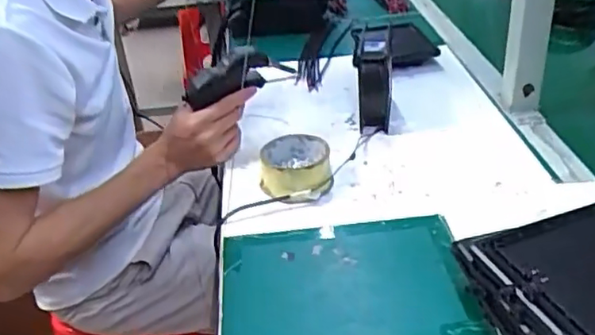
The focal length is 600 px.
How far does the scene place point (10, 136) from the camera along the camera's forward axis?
0.62 m

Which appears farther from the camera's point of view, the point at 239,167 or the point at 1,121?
the point at 239,167

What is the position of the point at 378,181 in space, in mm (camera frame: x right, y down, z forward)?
(98, 17, 731)

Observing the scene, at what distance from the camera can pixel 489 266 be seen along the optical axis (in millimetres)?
495

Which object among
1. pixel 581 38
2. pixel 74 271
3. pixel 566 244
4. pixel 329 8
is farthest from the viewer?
pixel 329 8

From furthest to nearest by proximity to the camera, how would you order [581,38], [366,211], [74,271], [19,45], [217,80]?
1. [581,38]
2. [74,271]
3. [217,80]
4. [366,211]
5. [19,45]

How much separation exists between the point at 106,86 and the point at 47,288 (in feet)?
1.00

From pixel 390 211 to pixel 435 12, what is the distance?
0.72 metres

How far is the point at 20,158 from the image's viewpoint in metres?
0.63

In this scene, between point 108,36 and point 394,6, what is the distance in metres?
0.66

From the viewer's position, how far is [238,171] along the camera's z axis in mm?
784

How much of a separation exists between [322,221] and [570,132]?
428 mm

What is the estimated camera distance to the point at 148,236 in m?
0.89

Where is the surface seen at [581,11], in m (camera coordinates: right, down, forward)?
(0.537, -0.295, 1.138)

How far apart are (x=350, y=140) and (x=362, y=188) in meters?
0.15

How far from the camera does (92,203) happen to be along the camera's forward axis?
0.78 metres

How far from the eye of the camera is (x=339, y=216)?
2.265 feet

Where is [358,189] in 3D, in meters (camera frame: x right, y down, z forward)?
(0.073, 0.026, 0.724)

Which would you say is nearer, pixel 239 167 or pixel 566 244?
pixel 566 244

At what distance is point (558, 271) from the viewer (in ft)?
1.60

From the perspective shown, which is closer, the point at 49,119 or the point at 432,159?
the point at 49,119

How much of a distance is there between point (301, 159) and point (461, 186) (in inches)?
8.01

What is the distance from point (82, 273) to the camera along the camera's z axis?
851 mm
